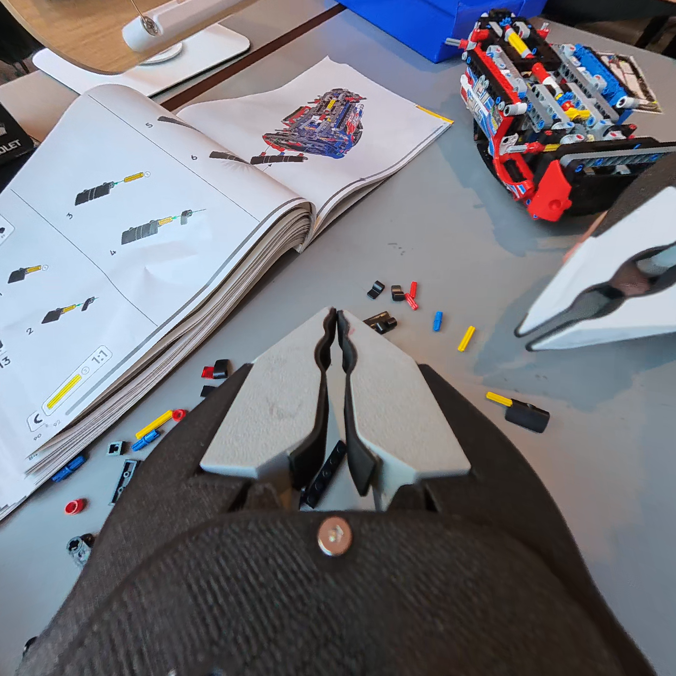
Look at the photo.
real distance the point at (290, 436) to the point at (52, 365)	19 cm
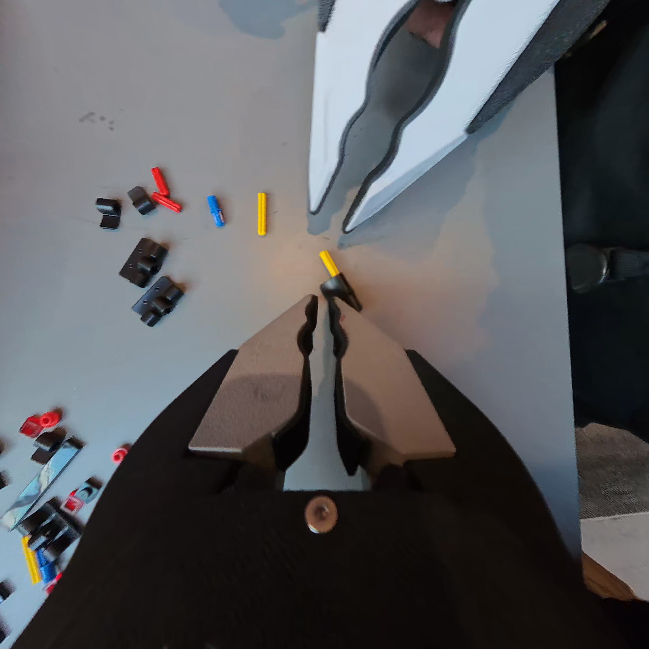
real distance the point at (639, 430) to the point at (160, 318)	29 cm
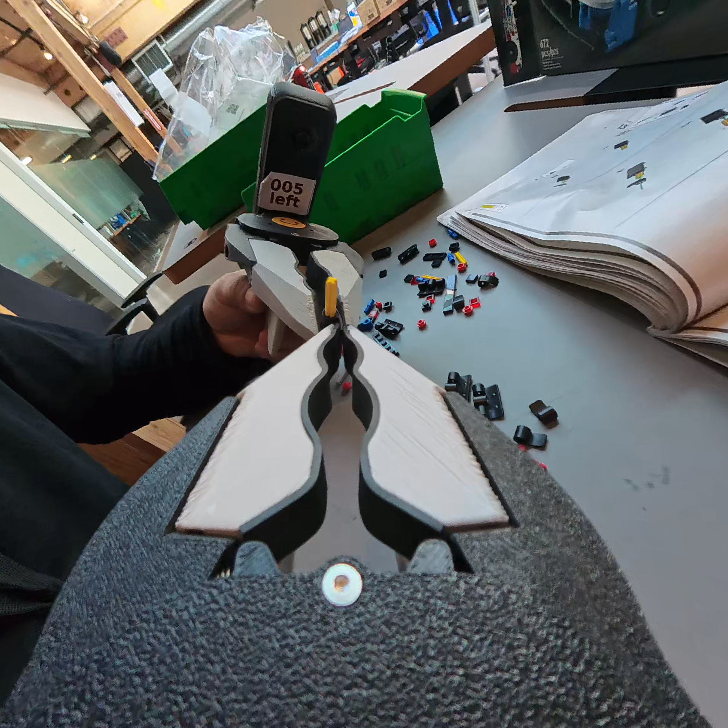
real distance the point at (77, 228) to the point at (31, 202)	57 cm
